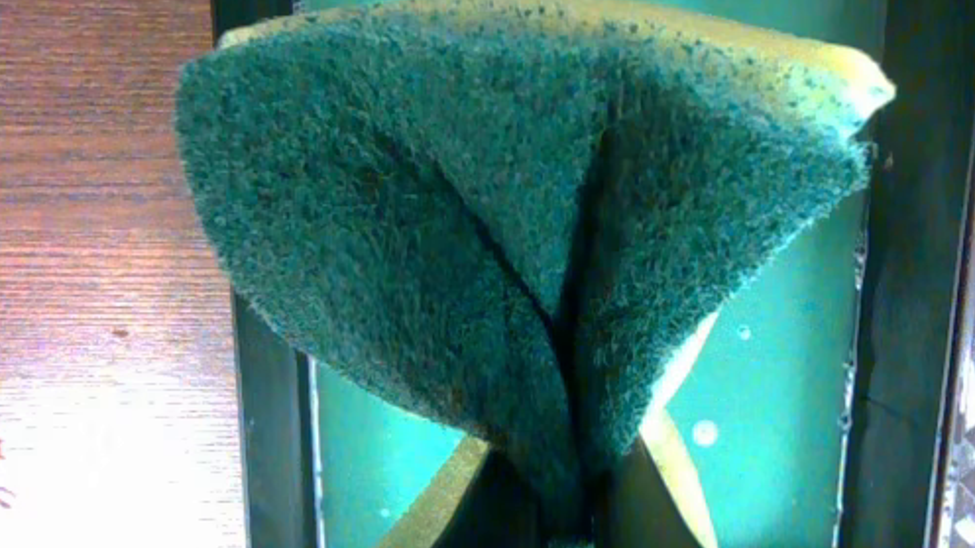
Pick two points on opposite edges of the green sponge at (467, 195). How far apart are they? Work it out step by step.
Real size ≈ 5.2 cm
Opposite edges: (330, 364), (625, 2)
Size in the image = sqrt((625 - 330)^2 + (364 - 2)^2) = 467 px
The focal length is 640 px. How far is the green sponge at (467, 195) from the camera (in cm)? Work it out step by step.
Distance from the camera = focal length * real size / size in the image = 640 * 5.2 / 467 = 7.1 cm
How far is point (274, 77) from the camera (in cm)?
6.4
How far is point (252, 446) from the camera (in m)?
0.160
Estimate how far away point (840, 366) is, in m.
0.209
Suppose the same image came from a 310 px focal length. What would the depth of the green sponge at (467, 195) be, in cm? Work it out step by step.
Distance from the camera = focal length * real size / size in the image = 310 * 5.2 / 467 = 3.5 cm
